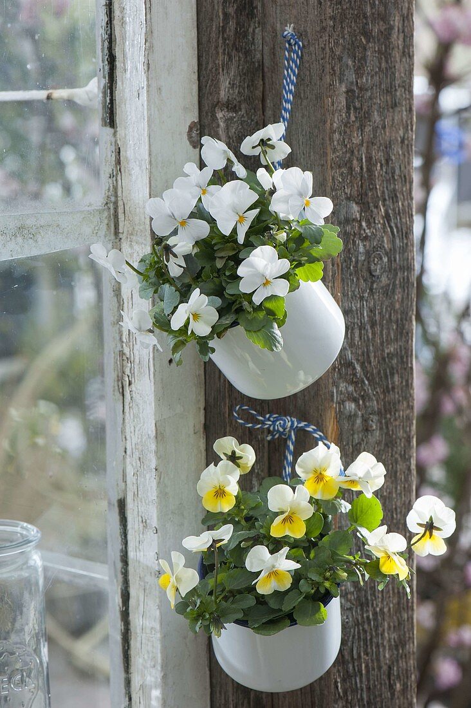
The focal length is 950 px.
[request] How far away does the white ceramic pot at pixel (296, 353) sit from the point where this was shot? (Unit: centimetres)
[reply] 63.2 cm.
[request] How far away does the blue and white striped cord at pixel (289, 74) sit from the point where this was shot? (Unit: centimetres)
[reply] 69.4 cm.
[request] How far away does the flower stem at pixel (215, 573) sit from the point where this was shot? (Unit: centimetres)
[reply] 62.1 cm.
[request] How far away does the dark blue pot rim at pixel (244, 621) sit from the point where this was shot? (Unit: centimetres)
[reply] 63.6 cm.
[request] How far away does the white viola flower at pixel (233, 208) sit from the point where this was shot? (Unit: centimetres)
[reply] 59.6 cm.
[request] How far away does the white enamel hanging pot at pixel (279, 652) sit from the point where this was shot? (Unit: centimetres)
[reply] 64.0 cm.
